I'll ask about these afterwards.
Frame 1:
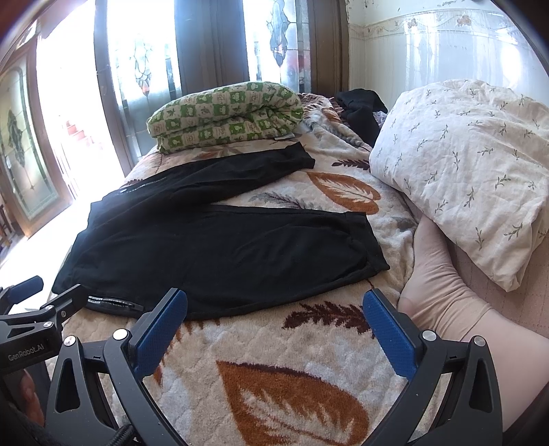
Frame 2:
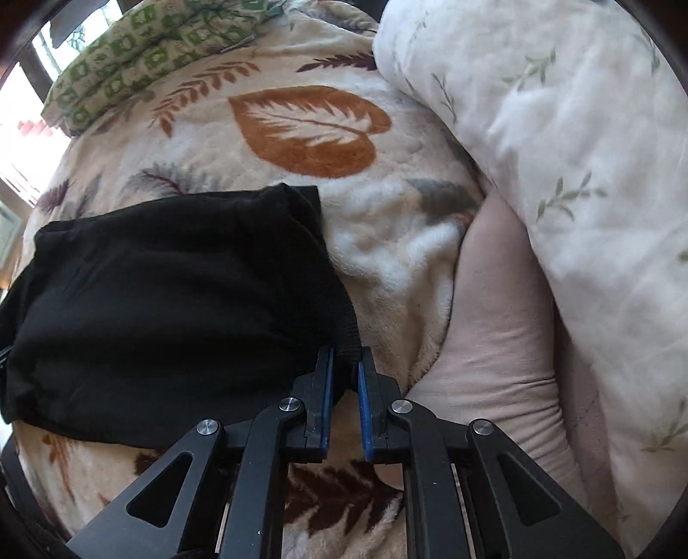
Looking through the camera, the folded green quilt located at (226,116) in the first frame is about 54.3 cm away.
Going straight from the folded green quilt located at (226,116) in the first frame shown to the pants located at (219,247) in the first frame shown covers 44.0 cm.
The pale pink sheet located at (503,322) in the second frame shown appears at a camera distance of 10.4 cm.
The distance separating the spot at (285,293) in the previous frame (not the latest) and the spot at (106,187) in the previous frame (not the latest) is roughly 195.9 cm.
